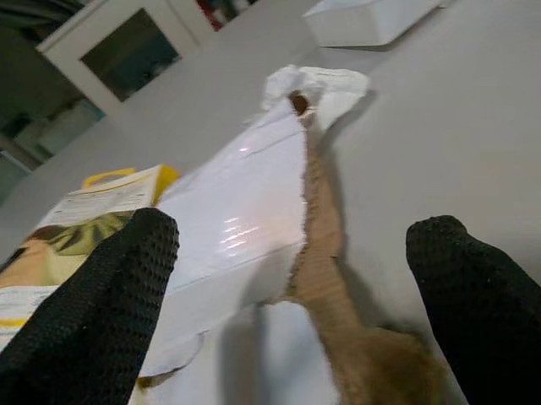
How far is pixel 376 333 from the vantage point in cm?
10.8

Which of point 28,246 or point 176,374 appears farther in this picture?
point 28,246

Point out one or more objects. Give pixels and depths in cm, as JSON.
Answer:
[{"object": "brown underside", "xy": [317, 212], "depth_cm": 15.6}]

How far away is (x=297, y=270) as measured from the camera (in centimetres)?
13.2

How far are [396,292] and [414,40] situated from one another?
0.181 meters

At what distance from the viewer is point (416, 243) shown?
0.308 ft

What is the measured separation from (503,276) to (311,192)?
0.098 metres

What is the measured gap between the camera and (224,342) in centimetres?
11.1

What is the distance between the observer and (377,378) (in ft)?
0.314

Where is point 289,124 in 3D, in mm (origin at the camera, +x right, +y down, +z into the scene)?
(9, -36, 164)

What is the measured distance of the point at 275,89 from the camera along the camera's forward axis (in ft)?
0.755

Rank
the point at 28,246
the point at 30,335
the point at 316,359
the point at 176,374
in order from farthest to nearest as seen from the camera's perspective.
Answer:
the point at 28,246 → the point at 176,374 → the point at 316,359 → the point at 30,335

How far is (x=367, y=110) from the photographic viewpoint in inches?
7.88

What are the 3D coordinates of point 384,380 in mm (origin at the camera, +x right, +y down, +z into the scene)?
(32, 51, 95)

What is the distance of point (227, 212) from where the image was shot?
0.163 m

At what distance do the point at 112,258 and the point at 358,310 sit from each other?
86 millimetres

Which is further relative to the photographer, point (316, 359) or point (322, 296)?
point (322, 296)
